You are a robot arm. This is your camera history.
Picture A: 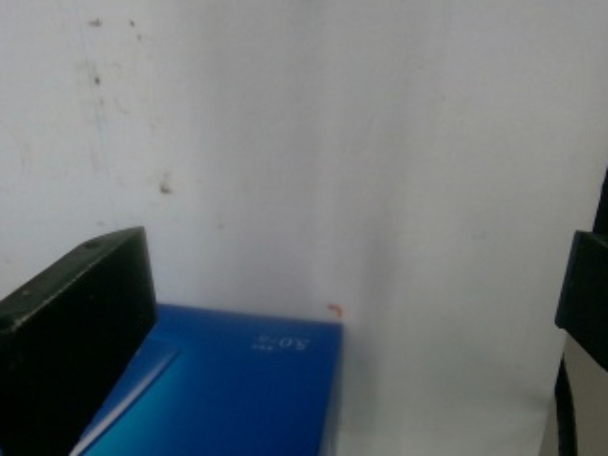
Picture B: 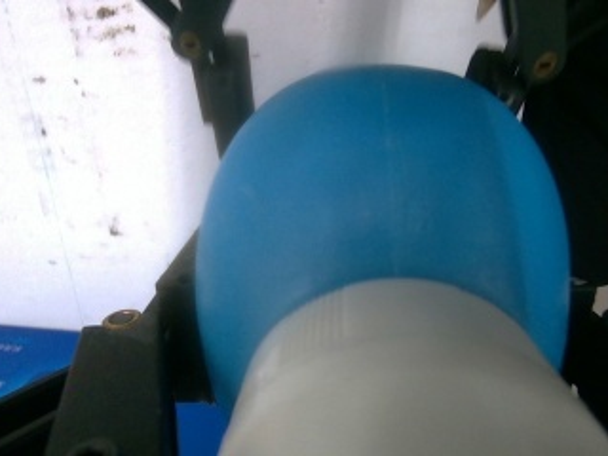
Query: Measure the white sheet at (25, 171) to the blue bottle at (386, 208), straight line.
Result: 28.6 centimeters
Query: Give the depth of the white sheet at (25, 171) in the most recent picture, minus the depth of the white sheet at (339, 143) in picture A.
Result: 4.0 centimeters
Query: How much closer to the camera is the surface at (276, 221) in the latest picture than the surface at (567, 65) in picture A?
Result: 12.3 centimeters
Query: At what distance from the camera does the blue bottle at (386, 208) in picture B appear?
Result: 7.6 centimeters
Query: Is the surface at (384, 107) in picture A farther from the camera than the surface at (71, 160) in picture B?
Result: no
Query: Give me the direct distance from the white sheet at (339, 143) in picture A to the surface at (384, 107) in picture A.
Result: 3.2 centimeters
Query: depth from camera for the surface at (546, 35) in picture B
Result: 9.4 centimeters
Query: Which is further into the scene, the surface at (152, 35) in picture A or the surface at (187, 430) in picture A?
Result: the surface at (152, 35) in picture A
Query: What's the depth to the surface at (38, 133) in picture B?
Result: 26.7 centimeters
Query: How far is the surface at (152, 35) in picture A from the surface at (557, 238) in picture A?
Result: 26.0 centimeters
